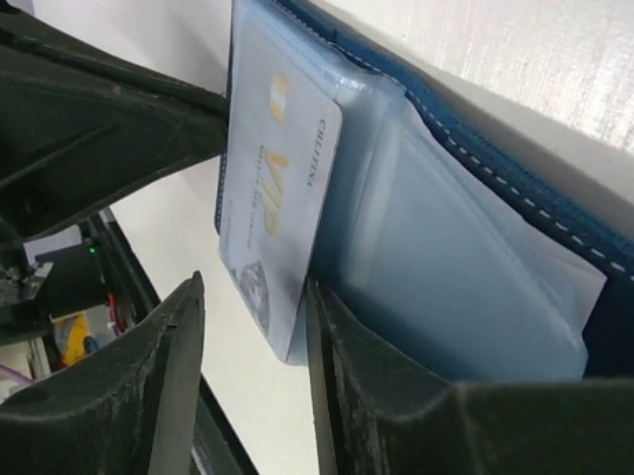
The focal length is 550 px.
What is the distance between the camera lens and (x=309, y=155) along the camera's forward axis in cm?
12.9

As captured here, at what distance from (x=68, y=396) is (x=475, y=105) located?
83 millimetres

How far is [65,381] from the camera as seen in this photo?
7.9cm

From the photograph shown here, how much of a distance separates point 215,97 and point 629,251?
0.421 ft

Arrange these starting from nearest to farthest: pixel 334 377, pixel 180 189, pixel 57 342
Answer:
pixel 334 377, pixel 180 189, pixel 57 342

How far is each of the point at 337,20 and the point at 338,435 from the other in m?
0.09

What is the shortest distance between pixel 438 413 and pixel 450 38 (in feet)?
0.27

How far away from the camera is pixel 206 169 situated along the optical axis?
0.753 ft

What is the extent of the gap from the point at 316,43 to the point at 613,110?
2.63 inches

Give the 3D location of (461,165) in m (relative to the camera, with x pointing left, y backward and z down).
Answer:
(-0.027, -0.102, -0.013)

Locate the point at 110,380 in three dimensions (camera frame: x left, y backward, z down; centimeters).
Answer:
(3.1, -8.0, 2.1)

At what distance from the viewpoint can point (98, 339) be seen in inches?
31.36

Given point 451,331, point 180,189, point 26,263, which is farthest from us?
point 26,263

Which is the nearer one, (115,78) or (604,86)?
(604,86)

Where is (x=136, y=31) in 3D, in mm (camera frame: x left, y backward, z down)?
(92, -265, -105)

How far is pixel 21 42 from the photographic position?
153mm

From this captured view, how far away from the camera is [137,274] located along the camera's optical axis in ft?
1.37

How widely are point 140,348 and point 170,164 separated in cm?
9.5

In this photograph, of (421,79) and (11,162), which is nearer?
(421,79)

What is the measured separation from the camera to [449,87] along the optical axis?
10.5 cm

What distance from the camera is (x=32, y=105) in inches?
6.15

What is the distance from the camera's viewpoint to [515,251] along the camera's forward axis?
96 mm
